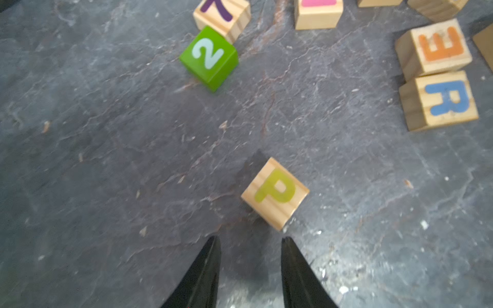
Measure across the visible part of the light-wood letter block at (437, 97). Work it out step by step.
Real size ~ 3.0 cm
Edge pixels: (433, 75), (443, 125)
Apparent size = sqrt((443 - 433)**2 + (125 - 75)**2) = 51 px
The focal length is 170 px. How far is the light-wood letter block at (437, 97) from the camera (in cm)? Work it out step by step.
Depth = focal length * real size / apparent size = 170 * 3.0 / 51 = 10.0 cm
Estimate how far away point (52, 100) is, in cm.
13.7
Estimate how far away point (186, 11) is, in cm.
13.9
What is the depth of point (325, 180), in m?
0.117
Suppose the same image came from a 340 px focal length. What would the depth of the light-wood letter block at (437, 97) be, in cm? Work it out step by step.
Depth = focal length * real size / apparent size = 340 * 3.0 / 51 = 20.0 cm
